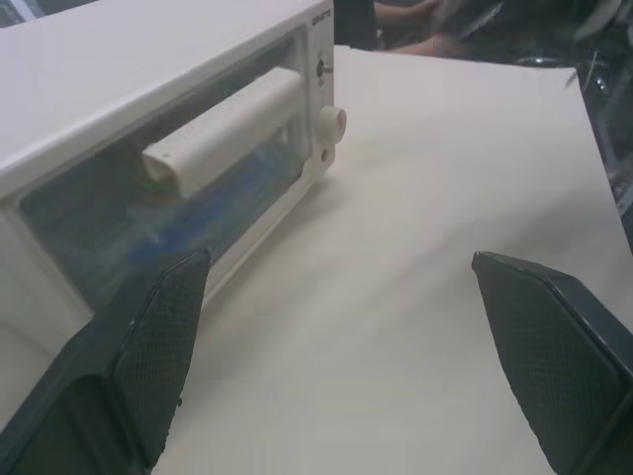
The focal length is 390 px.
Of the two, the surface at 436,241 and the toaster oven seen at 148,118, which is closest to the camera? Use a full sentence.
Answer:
Of the two, the surface at 436,241 and the toaster oven seen at 148,118, the one nearest the camera is the toaster oven seen at 148,118.
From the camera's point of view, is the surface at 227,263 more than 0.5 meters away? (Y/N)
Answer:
N
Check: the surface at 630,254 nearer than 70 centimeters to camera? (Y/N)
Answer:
Y
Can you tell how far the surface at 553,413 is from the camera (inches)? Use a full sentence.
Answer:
From the viewpoint of this photo, the surface at 553,413 is 3 inches away.
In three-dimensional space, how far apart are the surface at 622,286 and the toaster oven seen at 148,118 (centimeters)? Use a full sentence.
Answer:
The surface at 622,286 and the toaster oven seen at 148,118 are 37 centimeters apart.
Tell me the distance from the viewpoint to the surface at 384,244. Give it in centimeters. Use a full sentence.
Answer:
The distance between the lens and the surface at 384,244 is 36 centimeters.
